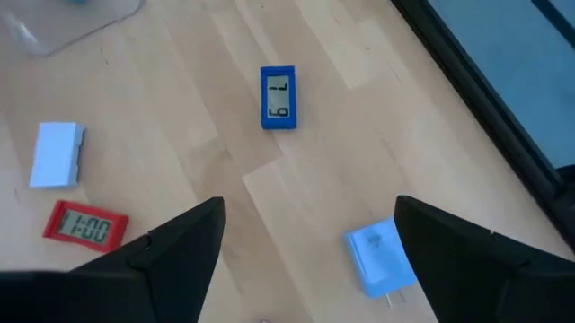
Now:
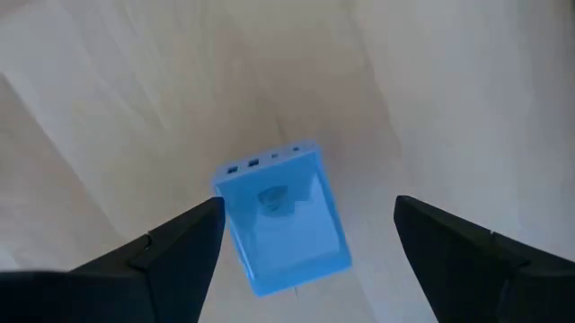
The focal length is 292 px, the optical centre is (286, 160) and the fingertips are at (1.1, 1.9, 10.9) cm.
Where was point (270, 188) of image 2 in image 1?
[374, 236]
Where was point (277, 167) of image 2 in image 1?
[376, 226]
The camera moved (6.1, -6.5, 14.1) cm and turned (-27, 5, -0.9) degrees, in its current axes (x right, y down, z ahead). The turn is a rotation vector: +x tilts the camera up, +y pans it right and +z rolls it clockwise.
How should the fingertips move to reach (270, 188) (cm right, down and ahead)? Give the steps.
Match in image 1: (374, 236)
Lens distortion: small
With the camera's turn undone = (374, 236) rotated by (27, -5, 0.9) degrees = (346, 97)
Disparity in y = 97 - 188 = -91 px
Pixels from centre = 97 - 160 = -63 px
Depth = (focal length × move down - pixels from centre × move ahead) / disparity = (292 × (-6.5) - (-63) × 14.1) / (-91) = (-1898 - (-888.3)) / (-91) = -1009.7 / (-91) = 11.1 cm
Right of the camera = (x - centre x) × depth / focal length = (270 - 286) × 11.1 / 292 = -0.6 cm
Down from the camera = (y - centre y) × depth / focal length = (188 - 160) × 11.1 / 292 = 1.1 cm
Offset = (right, down, depth) - fingertips = (-0.6, 1.1, 11.1) - (1.1, 1.9, 10.9) = (-1.7, -0.8, 0.2) cm
If I closed now, would that point be between the fingertips? yes
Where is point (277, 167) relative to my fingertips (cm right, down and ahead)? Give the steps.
Match in image 1: (376, 226)
Lens distortion: small
With the camera's turn undone = (376, 226) rotated by (27, -5, 0.9) degrees = (349, 87)
Disparity in y = 87 - 167 = -80 px
Pixels from centre = 87 - 160 = -73 px
Depth = (focal length × move down - pixels from centre × move ahead) / disparity = (292 × (-6.5) - (-73) × 14.1) / (-80) = (-1898 - (-1029.3)) / (-80) = -868.7 / (-80) = 10.9 cm
Right of the camera = (x - centre x) × depth / focal length = (277 - 286) × 10.9 / 292 = -0.3 cm
Down from the camera = (y - centre y) × depth / focal length = (167 - 160) × 10.9 / 292 = 0.3 cm
Offset = (right, down, depth) - fingertips = (-0.3, 0.3, 10.9) - (1.1, 1.9, 10.9) = (-1.4, -1.6, 0.0) cm
If I closed now, would that point be between the fingertips? maybe
